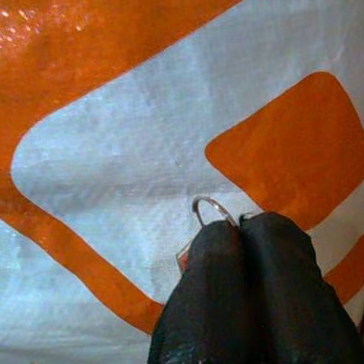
Which is at less depth: the spot at column 206, row 279 or the spot at column 218, row 14? spot at column 206, row 279
Which is at less depth: the spot at column 294, row 296 or the spot at column 84, row 63? spot at column 294, row 296
how far the spot at column 84, row 63 from the spot at column 245, row 117
[meters] Just the number. 0.056
How far away does the spot at column 223, row 103 sit from the point where this was shot in meters? Just the number. 0.132
how far away is the spot at column 194, row 109 from the camera in this shot
[meters] Just the number. 0.132
what is distance of the spot at column 245, row 117 to the camera
[meters] Just the number. 0.135
If you stretched a string from the spot at column 294, row 296 straight to the spot at column 206, row 279, how long would it be in meters? Just the number. 0.015
